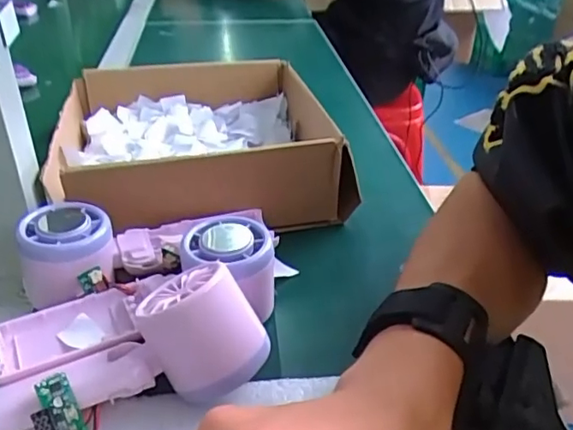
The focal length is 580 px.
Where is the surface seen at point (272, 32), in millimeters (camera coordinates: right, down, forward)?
(-24, -322, 1020)

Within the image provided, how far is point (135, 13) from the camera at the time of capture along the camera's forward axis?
97.4 cm

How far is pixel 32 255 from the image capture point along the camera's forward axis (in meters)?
0.34

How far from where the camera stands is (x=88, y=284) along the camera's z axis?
0.35 metres

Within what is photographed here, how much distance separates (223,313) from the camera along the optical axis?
0.30 m

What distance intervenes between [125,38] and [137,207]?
65.4 cm

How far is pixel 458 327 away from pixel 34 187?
0.29 metres

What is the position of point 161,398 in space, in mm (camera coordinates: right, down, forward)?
(-66, 97, 305)

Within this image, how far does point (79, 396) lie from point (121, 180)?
0.16 m

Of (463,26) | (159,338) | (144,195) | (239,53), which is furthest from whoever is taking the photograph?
(463,26)

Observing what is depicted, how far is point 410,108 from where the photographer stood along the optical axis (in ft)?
4.93

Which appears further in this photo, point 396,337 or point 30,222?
point 30,222

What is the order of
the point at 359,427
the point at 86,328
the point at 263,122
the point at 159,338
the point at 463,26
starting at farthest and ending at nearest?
the point at 463,26 → the point at 263,122 → the point at 86,328 → the point at 159,338 → the point at 359,427

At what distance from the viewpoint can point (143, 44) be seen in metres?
1.02

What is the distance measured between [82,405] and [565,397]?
44.29 inches

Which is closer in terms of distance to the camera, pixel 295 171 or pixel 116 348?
pixel 116 348

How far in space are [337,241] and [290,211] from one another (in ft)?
0.14

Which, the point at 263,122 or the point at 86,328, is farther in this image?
the point at 263,122

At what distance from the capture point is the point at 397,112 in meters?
1.46

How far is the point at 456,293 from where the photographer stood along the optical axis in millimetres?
283

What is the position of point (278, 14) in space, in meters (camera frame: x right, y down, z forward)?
(-0.012, -0.317, 0.915)

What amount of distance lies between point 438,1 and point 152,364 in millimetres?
1517

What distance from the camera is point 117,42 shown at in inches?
39.24
